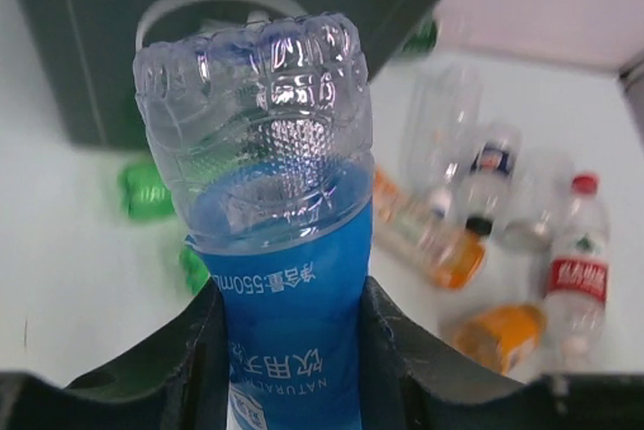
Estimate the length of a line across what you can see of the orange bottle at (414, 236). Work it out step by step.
Real size ≈ 5.8 cm
Edges: (401, 257), (431, 213)
Apparent size = √((431 − 401)² + (257 − 213)²) = 53 px
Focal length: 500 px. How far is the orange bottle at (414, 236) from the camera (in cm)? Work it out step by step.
Distance = focal length × real size ÷ apparent size = 500 × 5.8 ÷ 53 = 54.7 cm
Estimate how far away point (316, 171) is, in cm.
11.7
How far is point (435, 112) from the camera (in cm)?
64.5
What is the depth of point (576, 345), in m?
0.548
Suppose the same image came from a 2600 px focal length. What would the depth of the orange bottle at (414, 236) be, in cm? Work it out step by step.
Distance = focal length × real size ÷ apparent size = 2600 × 5.8 ÷ 53 = 284.5 cm
